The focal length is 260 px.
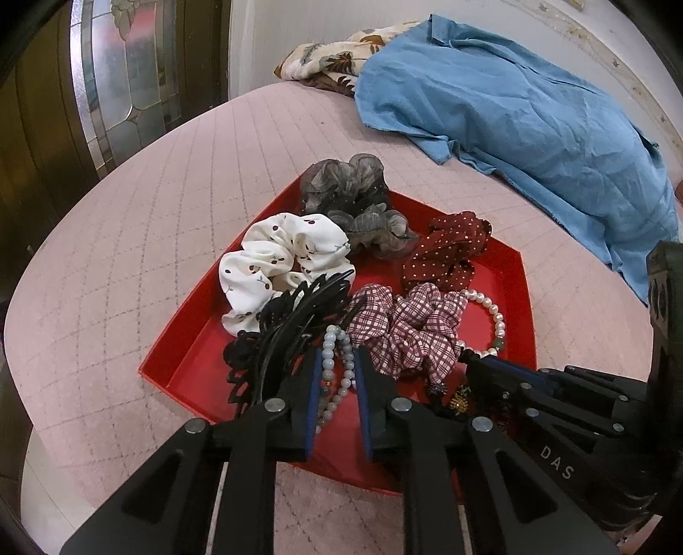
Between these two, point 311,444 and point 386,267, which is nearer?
point 311,444

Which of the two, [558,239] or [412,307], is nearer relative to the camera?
[412,307]

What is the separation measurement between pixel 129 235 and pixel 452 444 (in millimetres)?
299

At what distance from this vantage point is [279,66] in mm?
530

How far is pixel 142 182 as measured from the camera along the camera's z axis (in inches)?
9.95

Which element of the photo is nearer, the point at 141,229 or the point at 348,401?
the point at 348,401

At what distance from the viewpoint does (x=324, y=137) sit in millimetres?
365

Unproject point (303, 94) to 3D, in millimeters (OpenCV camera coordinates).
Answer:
(-81, -435, 473)

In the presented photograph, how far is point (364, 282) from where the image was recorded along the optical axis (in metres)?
0.204

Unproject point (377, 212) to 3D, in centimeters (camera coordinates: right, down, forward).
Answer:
(2.8, -5.3, 18.3)

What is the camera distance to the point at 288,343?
0.132 meters

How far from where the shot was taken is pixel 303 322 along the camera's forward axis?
5.57 inches

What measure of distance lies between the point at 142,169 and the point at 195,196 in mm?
149

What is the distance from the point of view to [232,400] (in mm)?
133

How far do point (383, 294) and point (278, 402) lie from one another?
4.19 inches

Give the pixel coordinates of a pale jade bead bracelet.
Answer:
(337, 376)

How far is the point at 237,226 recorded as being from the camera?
224 millimetres

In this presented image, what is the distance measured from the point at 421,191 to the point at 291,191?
0.613 ft
